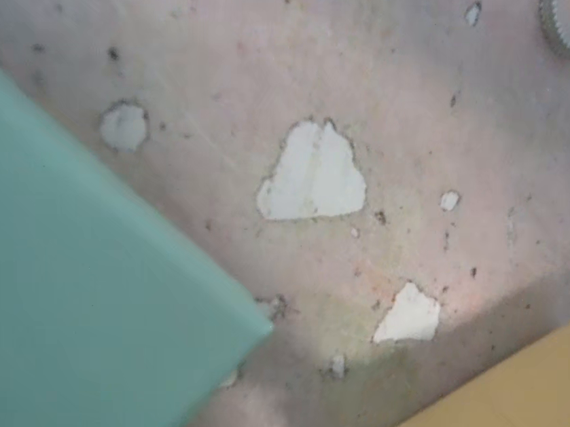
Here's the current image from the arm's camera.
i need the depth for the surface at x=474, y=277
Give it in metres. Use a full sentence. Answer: The distance from the camera to the surface at x=474, y=277 is 0.097 metres.
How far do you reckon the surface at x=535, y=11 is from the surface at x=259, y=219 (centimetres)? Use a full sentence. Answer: The real-world distance between the surface at x=535, y=11 and the surface at x=259, y=219 is approximately 7.4 centimetres.
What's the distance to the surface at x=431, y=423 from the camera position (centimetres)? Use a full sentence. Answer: The surface at x=431, y=423 appears at a camera distance of 8.8 centimetres.
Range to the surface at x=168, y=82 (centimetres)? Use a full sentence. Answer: The distance from the camera to the surface at x=168, y=82 is 7.7 centimetres.
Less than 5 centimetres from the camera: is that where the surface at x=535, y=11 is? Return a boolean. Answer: False
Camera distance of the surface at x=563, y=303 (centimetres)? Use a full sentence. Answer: From the viewpoint of this photo, the surface at x=563, y=303 is 10.6 centimetres away.
